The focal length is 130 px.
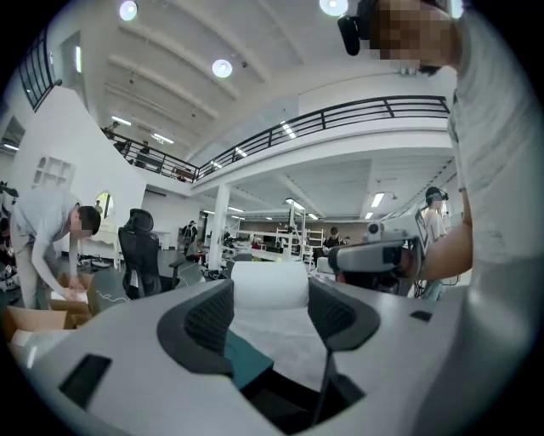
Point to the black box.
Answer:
[280, 407]

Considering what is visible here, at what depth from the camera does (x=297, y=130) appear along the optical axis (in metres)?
2.420

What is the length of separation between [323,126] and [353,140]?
0.854 m

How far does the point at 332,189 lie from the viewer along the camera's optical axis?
3.523 metres

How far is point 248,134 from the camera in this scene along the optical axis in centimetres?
481.5

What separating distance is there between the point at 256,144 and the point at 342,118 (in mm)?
2175

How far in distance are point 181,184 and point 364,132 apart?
5.356 m

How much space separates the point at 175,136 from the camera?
5081 millimetres

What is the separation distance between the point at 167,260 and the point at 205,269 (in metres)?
1.412

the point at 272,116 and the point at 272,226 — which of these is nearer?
the point at 272,116

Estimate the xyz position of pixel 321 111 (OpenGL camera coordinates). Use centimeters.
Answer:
(101.6, 214.7, -208.7)

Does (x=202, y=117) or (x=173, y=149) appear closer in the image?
(x=202, y=117)

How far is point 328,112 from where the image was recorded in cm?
203.3

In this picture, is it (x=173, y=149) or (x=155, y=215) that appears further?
(x=173, y=149)

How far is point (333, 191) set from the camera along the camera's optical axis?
3640 millimetres

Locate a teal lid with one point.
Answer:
(247, 358)

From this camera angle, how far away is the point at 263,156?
2.372 m

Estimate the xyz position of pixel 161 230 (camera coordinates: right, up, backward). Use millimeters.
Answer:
(-4337, -525, -4129)

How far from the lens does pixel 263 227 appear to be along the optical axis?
271.74 inches
